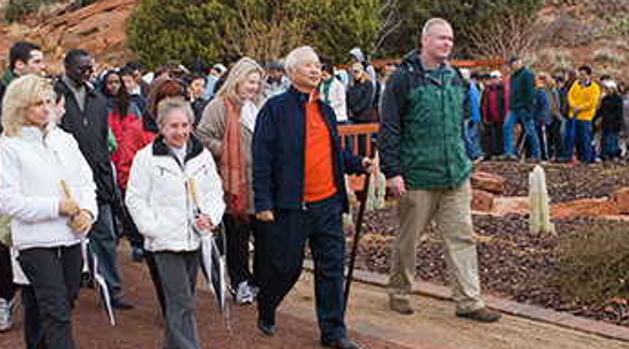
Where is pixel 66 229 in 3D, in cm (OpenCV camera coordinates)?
(-135, 30, 526)

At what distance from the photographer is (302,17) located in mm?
33452

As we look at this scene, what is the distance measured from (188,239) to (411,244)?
1.93 meters

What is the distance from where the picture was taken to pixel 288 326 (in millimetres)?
6792

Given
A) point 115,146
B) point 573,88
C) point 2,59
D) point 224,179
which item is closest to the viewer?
point 224,179

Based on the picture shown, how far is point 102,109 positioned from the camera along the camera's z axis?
7.73 metres

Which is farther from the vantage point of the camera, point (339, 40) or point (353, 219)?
point (339, 40)

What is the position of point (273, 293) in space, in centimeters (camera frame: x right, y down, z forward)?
(-27, 79, 638)

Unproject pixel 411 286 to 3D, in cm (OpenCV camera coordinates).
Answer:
(73, 84, 715)

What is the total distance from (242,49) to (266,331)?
81.4 feet

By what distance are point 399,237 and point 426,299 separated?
2.63 ft

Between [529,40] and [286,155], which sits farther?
[529,40]

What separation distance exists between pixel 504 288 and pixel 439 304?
27.5 inches

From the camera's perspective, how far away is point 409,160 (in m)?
6.80

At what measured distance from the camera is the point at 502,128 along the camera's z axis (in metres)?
18.1

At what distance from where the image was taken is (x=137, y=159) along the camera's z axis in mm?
5797

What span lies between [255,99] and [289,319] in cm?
186

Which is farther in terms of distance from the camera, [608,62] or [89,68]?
[608,62]

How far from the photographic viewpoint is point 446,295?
7.50 meters

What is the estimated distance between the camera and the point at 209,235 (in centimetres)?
584

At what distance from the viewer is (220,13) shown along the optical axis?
33.7m

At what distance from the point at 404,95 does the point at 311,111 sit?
2.92 ft

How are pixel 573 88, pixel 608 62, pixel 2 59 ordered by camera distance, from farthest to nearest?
pixel 2 59, pixel 608 62, pixel 573 88
